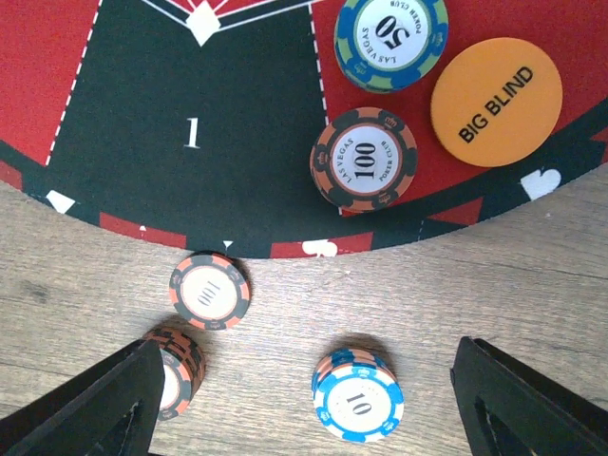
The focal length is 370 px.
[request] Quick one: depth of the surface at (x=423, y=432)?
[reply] 18.5 cm
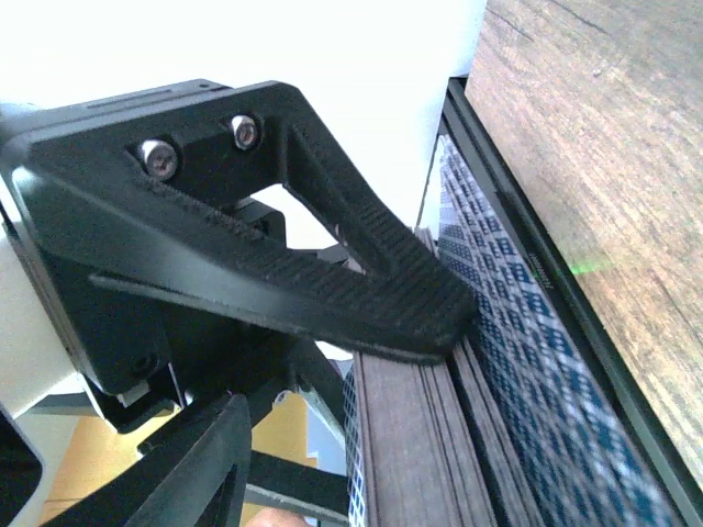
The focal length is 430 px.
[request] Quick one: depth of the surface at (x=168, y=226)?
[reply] 6.8 cm
